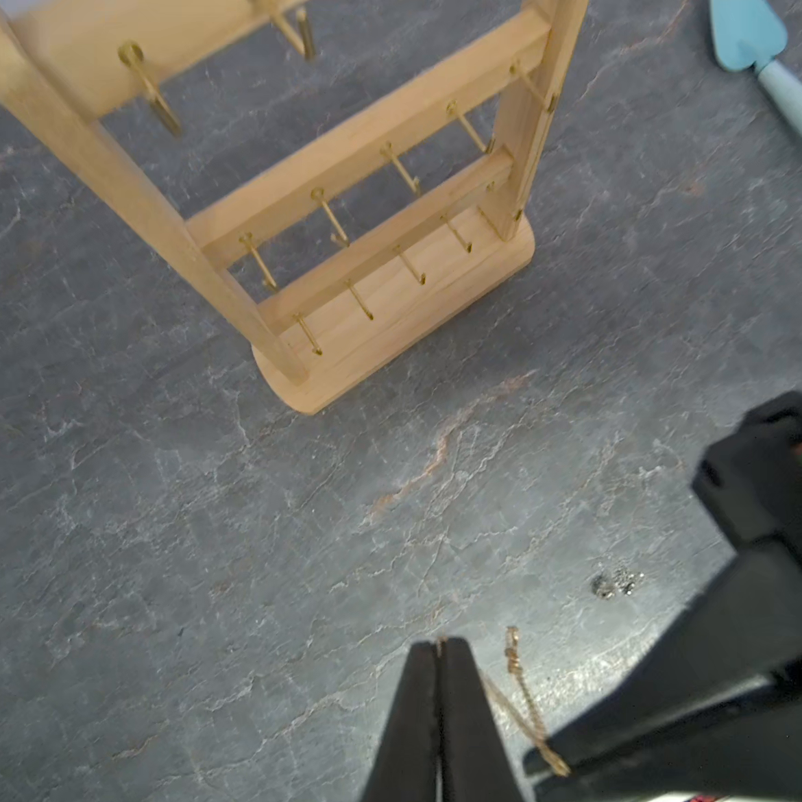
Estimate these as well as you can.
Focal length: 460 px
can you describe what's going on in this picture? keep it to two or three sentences a wooden rack with rows of brass-coloured hooks stands on a dark grey, stone-look surface with pale veins. black gripper parts come in from the bottom and right, with a thin gold-coloured chain or cord by the fingers and a small shiny silvery item lying nearby. part of a light blue utensil shows in the top right corner.
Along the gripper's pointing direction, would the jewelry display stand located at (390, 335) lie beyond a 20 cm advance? yes
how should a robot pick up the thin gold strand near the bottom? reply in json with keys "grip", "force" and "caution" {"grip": "pinch the strand between the fingertips", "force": "light", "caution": "lift slowly so it doesn't snag, tangle or snap"}
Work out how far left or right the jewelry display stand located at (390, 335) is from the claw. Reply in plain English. Something like 3.1 cm left.
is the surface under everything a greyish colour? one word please yes
